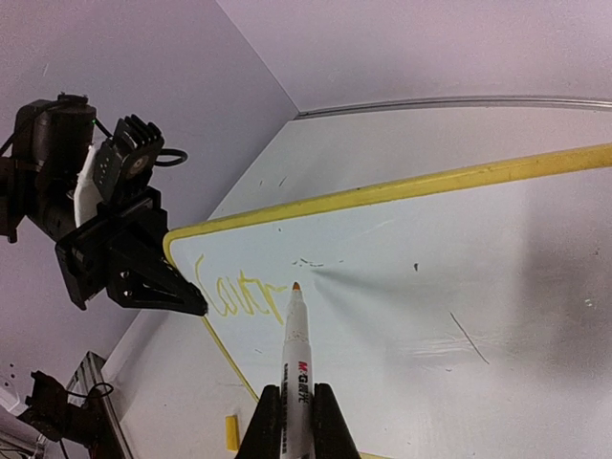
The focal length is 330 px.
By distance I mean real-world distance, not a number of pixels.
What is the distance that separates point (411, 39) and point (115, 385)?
0.807 m

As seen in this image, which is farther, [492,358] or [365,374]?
[365,374]

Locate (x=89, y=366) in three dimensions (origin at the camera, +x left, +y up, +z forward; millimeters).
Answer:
(433, -281, 547)

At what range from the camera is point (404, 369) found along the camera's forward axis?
15.0 centimetres

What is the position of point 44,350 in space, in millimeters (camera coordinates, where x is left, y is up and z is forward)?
(517, -243, 501)

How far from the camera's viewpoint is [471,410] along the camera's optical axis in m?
0.141

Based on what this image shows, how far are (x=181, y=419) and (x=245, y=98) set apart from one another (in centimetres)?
66.6

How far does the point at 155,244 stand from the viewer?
8.81 inches

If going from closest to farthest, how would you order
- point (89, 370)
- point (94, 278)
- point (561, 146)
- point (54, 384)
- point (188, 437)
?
1. point (94, 278)
2. point (561, 146)
3. point (188, 437)
4. point (54, 384)
5. point (89, 370)

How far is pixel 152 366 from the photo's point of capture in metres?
0.472

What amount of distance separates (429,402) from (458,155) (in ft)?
1.126

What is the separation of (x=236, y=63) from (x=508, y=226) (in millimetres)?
747

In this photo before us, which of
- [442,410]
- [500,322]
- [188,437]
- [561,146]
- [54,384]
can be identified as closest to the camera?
[500,322]

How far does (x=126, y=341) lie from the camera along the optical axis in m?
0.565

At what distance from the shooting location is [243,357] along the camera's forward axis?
22.6cm

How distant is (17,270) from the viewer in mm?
458

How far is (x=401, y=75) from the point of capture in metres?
0.553

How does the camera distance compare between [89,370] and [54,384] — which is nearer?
[54,384]

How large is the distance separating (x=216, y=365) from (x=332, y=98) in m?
0.610

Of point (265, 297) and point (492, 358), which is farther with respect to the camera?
point (265, 297)

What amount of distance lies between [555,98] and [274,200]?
506 mm

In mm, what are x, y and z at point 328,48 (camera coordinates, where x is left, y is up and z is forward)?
(-60, 369, 595)

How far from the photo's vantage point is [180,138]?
2.115 ft
